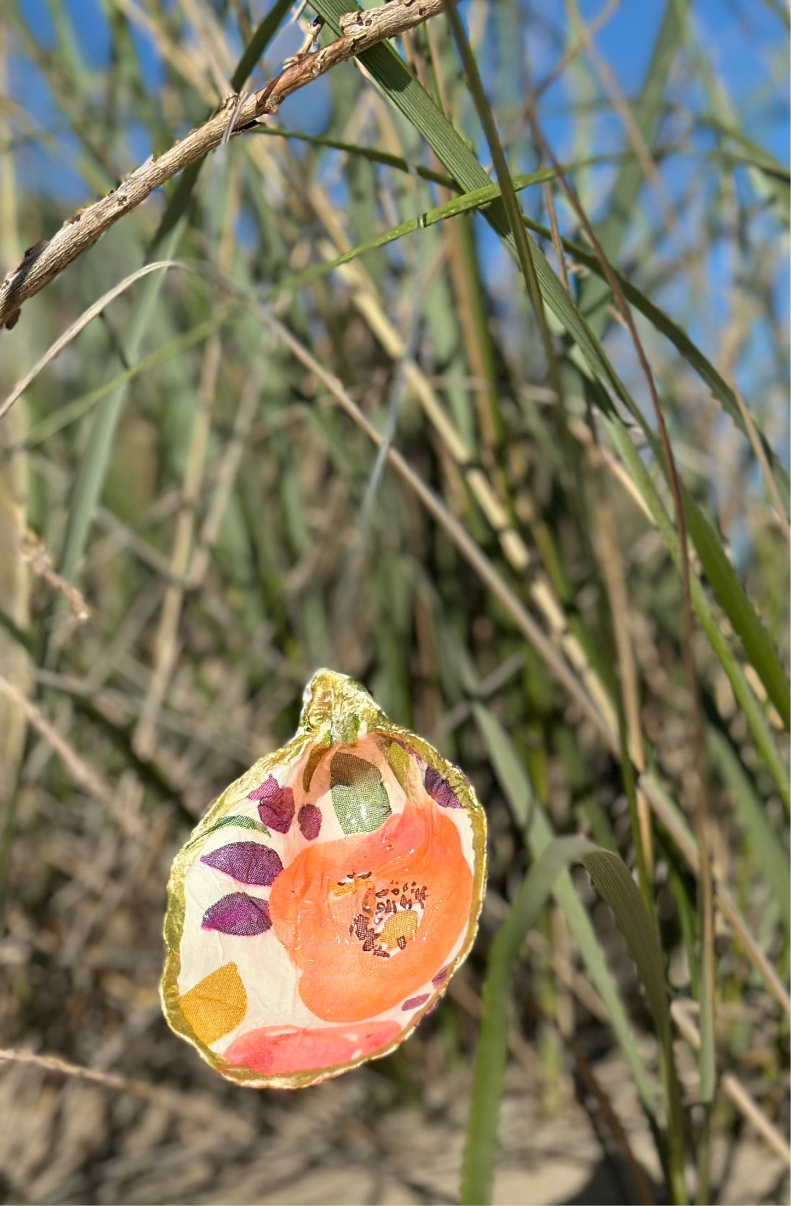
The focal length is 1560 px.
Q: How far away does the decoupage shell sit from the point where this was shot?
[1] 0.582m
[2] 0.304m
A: [2] 0.304m
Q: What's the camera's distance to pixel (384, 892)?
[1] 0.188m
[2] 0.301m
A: [2] 0.301m
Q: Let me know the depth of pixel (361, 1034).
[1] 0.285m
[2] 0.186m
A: [1] 0.285m
